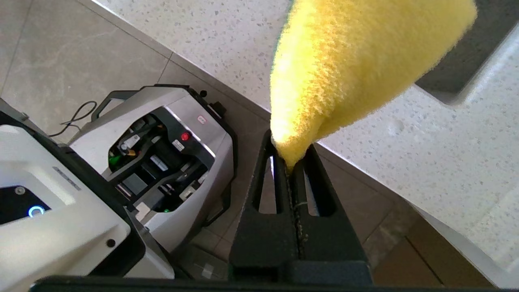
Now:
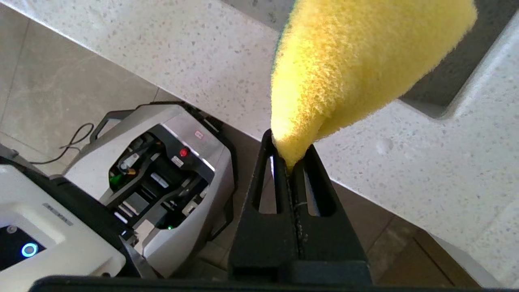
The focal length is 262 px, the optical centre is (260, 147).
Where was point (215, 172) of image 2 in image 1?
[215, 158]
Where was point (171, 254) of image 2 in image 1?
[166, 237]
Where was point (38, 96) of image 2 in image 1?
[40, 72]
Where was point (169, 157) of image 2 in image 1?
[170, 141]
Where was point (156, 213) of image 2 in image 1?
[153, 197]
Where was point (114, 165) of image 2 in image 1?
[115, 145]
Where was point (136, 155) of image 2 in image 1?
[137, 136]
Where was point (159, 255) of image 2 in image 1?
[155, 237]
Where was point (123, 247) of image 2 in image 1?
[128, 217]
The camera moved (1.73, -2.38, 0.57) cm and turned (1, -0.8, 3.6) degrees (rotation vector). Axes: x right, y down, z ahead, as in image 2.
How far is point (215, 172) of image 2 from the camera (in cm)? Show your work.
In image 1: (215, 158)
Lens distortion: small
Without the rotation = (215, 158) rotated by (-1, 0.8, -3.6) degrees = (220, 165)
Shift in y = 165 − 172 = -7 px, too small to triangulate
Depth by eye ≈ 98.5 cm
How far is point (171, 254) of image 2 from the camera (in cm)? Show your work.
In image 1: (166, 237)
Lens distortion: small
Without the rotation = (166, 237) rotated by (-1, 0.8, -3.6) degrees = (175, 247)
Shift in y = 247 − 254 = -7 px, too small to triangulate
Depth by eye ≈ 107.5 cm
